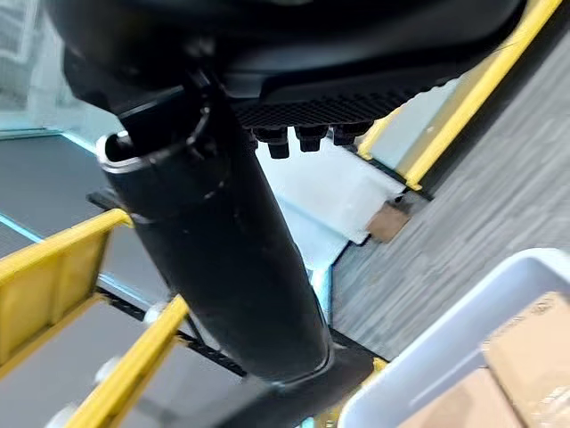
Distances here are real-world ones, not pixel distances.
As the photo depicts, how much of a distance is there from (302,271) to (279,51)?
6.3 centimetres

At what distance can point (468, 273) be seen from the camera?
1.136m

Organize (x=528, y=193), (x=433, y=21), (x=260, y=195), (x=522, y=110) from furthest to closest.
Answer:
(x=522, y=110), (x=528, y=193), (x=260, y=195), (x=433, y=21)

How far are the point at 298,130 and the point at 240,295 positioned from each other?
7.5 centimetres

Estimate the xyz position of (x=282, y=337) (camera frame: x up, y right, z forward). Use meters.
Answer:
(-0.041, 0.000, 0.094)

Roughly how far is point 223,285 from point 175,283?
0.045 feet

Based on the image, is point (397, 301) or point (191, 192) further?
point (397, 301)

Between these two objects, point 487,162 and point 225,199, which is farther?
point 487,162

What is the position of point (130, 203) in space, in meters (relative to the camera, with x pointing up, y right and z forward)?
(0.004, -0.035, 0.062)

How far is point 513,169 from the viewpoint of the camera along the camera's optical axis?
47.85 inches

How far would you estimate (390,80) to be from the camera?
5.6 cm

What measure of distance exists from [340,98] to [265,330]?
0.240ft

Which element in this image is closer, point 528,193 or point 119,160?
point 119,160

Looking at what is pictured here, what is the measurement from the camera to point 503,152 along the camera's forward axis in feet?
4.317

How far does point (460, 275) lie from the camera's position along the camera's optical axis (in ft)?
3.833

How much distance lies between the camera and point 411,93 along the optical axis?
61 millimetres

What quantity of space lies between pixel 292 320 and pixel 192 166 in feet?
0.201

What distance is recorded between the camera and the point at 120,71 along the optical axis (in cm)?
5.0

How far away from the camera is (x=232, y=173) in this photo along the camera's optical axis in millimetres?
64

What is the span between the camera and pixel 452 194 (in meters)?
1.501

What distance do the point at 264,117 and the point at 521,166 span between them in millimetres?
1547

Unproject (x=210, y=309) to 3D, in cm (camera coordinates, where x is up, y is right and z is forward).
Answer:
(-2.7, -2.2, 8.1)

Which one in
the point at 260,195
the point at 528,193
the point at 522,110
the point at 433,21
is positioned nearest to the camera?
the point at 433,21
